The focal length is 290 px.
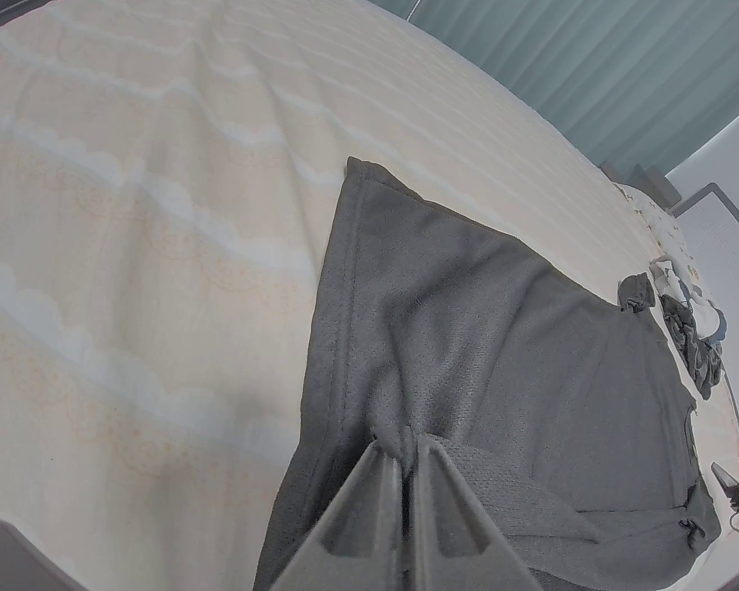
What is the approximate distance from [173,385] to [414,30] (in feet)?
3.647

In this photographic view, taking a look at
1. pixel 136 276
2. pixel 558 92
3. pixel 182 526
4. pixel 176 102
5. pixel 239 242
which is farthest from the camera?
pixel 558 92

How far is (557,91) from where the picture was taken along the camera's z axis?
3.576 ft

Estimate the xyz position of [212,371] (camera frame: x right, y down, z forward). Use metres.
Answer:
(-0.059, 0.028, 0.103)

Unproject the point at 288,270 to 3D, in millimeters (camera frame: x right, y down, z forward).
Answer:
(-38, -12, 136)

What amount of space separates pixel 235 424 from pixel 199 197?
10.7 cm

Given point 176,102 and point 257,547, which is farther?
point 176,102

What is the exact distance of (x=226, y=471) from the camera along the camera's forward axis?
0.290 ft

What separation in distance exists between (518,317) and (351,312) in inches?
4.79

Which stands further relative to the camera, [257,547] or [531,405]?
[531,405]

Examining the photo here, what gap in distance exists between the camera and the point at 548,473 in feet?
0.428

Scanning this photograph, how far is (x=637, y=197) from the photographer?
97.7 centimetres

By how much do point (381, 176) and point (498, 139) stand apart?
341 millimetres

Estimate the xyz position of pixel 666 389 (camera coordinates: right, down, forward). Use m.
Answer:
(0.384, 0.126, 0.255)

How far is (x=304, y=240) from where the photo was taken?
5.79 inches

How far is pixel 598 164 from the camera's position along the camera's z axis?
4.392 feet

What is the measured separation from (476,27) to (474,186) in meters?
1.374

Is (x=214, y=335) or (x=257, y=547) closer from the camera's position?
(x=257, y=547)

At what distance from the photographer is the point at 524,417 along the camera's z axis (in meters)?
0.142

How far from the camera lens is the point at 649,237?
788mm

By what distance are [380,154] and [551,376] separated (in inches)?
8.32

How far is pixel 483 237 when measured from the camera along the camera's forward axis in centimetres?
20.5

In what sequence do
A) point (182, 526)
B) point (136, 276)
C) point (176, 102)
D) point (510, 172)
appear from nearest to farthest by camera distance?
point (182, 526) < point (136, 276) < point (176, 102) < point (510, 172)
